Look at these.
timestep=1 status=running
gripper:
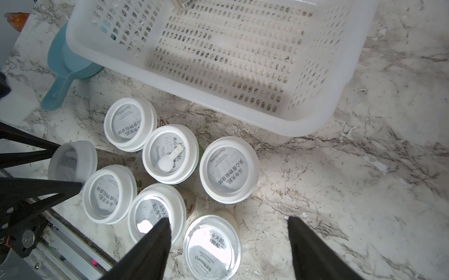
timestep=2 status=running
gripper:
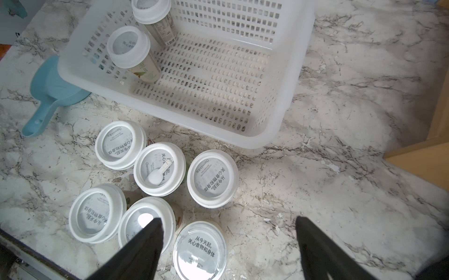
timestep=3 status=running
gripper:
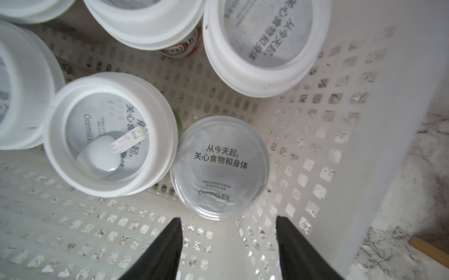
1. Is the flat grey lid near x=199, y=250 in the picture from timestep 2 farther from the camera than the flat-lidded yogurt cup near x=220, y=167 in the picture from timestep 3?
Yes.
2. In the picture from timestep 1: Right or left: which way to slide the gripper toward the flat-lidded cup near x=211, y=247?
left
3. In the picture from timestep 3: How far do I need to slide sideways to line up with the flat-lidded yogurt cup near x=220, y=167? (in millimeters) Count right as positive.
-5
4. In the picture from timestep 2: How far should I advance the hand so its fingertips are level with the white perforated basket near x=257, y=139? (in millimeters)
104
